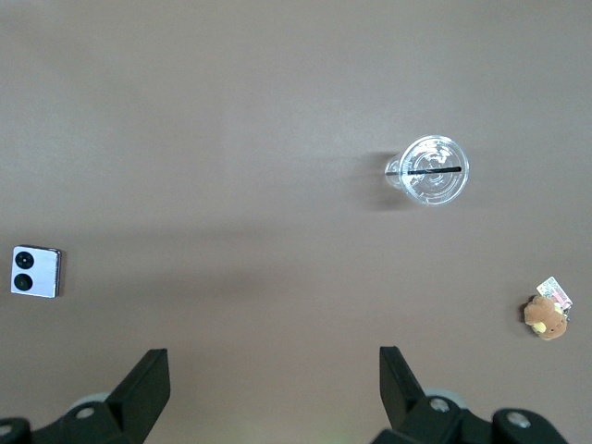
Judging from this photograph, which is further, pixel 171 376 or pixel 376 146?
pixel 171 376

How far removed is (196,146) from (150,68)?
149 millimetres

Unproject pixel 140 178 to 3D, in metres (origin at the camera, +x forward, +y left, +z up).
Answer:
(0.623, 0.276, 0.079)

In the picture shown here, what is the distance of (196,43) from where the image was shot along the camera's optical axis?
23.44 inches

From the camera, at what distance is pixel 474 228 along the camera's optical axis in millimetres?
644

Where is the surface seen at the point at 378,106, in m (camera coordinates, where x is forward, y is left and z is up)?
(0.614, -0.138, 0.201)

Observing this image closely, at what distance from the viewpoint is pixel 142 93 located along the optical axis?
604 mm

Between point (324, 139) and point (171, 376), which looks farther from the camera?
point (171, 376)

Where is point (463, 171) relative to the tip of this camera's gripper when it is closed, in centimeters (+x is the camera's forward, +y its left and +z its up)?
(29.1, -22.2, 12.6)

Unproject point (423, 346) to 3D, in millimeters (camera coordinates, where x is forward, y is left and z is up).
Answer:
(672, -235, -232)

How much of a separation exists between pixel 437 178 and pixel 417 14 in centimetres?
30.6

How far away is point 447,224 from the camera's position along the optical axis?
2.108 feet

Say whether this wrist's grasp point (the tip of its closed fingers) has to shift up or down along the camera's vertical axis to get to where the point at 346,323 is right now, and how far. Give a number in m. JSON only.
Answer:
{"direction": "down", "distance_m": 0.125}

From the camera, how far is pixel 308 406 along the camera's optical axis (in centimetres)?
68.4

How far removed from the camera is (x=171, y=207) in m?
0.63

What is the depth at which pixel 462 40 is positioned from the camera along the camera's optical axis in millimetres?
601

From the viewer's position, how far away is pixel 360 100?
24.09 inches

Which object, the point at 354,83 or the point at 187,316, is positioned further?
the point at 187,316

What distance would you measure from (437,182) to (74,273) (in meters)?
0.63

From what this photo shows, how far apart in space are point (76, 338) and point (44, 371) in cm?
9.1

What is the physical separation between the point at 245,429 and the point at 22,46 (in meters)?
0.79

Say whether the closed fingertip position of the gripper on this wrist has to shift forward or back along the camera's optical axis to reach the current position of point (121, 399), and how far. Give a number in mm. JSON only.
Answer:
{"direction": "back", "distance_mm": 50}

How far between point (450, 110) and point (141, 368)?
0.63 meters

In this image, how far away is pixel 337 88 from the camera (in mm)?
609

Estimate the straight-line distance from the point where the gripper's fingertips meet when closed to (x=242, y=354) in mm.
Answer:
545
